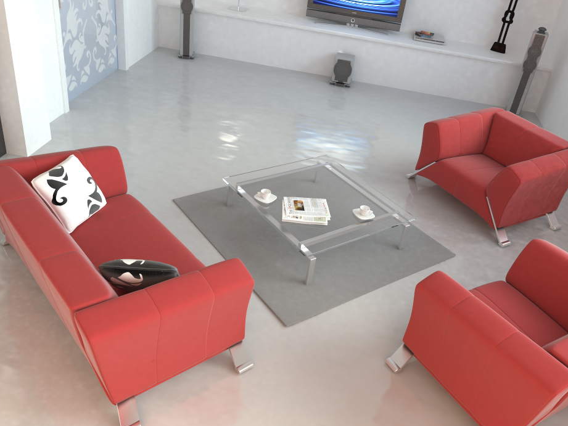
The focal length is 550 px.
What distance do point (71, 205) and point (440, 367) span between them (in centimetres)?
245

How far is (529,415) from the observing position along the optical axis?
2604 millimetres

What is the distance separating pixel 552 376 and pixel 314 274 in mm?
1867

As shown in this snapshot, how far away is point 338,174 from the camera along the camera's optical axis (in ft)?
15.6

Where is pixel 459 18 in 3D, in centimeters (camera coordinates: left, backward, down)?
(-250, -769, -277)

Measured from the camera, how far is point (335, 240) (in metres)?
3.93

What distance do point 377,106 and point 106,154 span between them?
4162 millimetres

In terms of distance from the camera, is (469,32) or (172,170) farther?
(469,32)

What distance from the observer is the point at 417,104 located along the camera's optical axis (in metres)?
7.32

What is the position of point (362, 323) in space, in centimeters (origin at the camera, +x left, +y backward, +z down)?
(-52, -366, 74)

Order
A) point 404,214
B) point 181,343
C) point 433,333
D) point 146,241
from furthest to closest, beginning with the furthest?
point 404,214, point 146,241, point 433,333, point 181,343

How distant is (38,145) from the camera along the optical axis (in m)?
5.12

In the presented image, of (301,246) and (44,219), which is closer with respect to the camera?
(44,219)

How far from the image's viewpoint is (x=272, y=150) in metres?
5.67

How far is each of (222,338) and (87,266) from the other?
0.85 m

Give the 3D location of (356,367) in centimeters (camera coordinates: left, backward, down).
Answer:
(-44, -333, 94)

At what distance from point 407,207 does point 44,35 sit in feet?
12.4

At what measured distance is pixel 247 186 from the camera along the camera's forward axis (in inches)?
174

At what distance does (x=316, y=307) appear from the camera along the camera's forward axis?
3727mm

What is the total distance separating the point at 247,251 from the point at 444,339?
1.68 m

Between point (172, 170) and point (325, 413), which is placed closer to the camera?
point (325, 413)

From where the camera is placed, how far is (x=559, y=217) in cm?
517

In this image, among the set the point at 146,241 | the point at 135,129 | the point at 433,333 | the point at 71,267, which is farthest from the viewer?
the point at 135,129
